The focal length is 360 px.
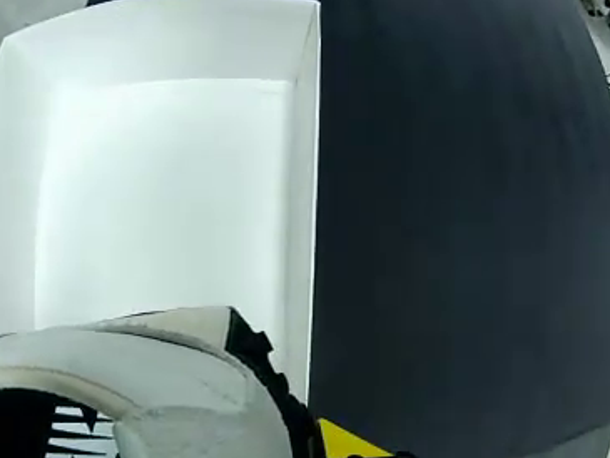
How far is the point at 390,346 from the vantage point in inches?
14.51

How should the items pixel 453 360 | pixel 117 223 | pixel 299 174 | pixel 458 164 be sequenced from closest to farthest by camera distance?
pixel 299 174
pixel 117 223
pixel 453 360
pixel 458 164

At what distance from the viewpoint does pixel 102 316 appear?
0.33m

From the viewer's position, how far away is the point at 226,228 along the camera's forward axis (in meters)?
0.36

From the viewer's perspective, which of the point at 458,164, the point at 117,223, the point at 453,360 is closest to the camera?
the point at 117,223

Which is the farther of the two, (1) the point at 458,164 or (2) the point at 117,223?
(1) the point at 458,164

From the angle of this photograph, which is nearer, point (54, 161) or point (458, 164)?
point (54, 161)

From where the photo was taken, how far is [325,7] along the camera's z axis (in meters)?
0.42

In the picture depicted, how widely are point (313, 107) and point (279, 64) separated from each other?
14.9cm

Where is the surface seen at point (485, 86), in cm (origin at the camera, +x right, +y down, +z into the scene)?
(25.9, -21.8, 43.8)

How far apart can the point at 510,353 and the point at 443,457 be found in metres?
0.16

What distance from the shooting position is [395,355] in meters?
0.37

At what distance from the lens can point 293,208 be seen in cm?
34.2

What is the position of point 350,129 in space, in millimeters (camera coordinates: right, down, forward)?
(52, -116, 396)

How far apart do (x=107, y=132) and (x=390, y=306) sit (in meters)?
0.38

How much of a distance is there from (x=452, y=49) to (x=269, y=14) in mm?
303

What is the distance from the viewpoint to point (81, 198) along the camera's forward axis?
0.34 meters

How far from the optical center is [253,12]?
0.885 feet

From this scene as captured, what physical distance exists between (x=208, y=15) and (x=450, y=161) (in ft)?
1.04

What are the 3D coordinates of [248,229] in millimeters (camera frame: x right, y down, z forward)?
(-58, 0, 363)

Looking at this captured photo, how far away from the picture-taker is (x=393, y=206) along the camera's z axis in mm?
390

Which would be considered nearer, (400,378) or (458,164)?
(400,378)

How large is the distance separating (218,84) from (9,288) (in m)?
0.32
